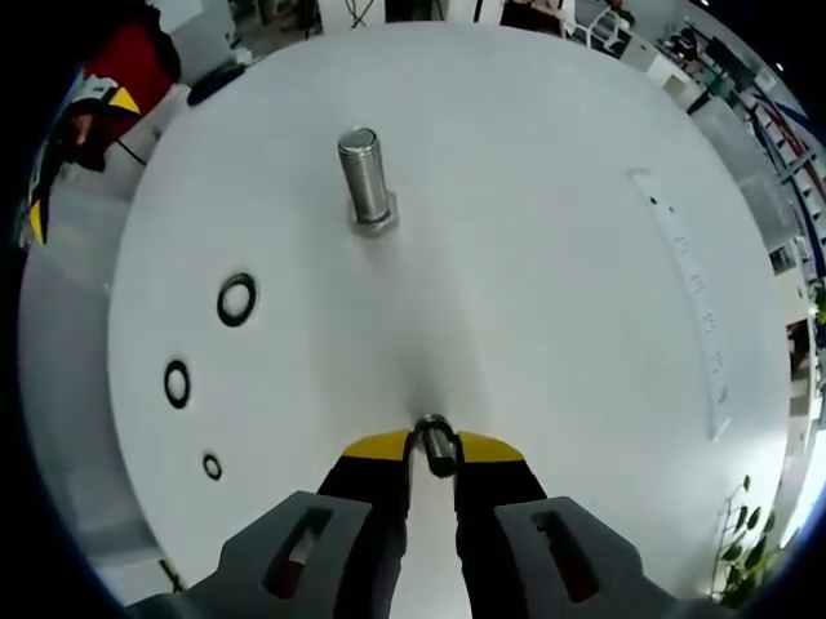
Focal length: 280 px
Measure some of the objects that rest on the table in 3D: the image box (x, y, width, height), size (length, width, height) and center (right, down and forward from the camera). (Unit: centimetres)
- large silver bolt: [338, 128, 58, 108], [2.4, 2.2, 6.5], [-2.2, -6.0, 13.2] cm

